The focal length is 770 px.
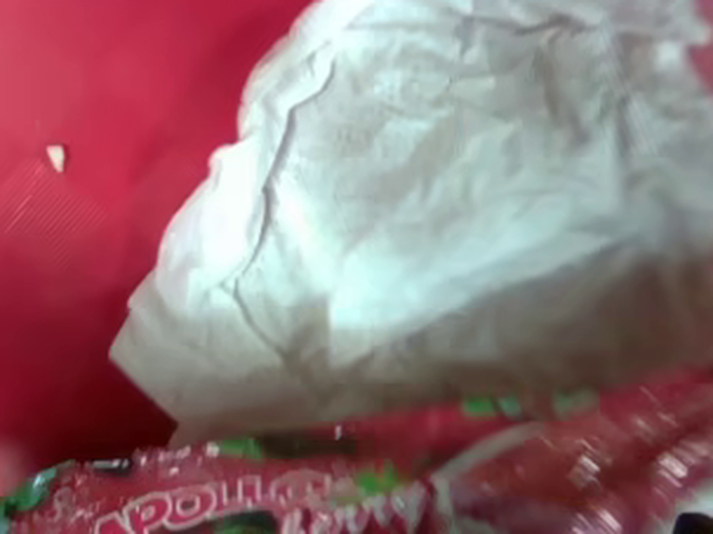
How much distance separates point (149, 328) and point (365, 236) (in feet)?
0.099

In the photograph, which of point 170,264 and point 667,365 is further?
point 667,365

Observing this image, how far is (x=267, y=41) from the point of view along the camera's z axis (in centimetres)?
9.5

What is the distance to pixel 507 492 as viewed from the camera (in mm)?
95

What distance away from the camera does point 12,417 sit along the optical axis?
10.7 centimetres

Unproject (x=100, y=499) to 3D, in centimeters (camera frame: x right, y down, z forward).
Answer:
(-3.1, 2.8, 9.0)

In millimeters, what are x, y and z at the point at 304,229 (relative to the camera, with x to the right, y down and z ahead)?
(-6, -4, 92)

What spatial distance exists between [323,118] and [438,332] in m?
0.032

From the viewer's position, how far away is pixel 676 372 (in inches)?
4.41

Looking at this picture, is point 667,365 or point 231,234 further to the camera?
point 667,365

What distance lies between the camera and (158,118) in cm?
9.6

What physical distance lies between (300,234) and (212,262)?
11 millimetres

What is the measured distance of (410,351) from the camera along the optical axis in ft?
0.333

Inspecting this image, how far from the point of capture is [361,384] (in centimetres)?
10.1

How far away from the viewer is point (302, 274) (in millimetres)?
94

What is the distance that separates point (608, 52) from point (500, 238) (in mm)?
25

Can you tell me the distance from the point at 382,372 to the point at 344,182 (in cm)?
2.7

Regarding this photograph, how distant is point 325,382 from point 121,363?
0.027 metres

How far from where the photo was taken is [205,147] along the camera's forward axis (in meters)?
0.099

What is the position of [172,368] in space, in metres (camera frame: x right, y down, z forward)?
(-0.024, 0.013, 0.098)
